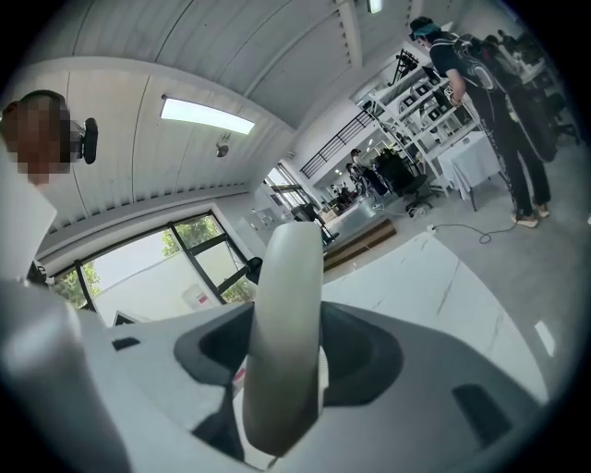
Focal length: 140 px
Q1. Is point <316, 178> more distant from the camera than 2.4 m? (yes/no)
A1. Yes.

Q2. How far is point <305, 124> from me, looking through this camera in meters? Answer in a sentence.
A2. It's roughly 2.44 m from the lens.

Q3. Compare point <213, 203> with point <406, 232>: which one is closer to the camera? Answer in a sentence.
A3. Point <406, 232> is nearer.

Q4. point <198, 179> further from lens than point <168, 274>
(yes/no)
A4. Yes.

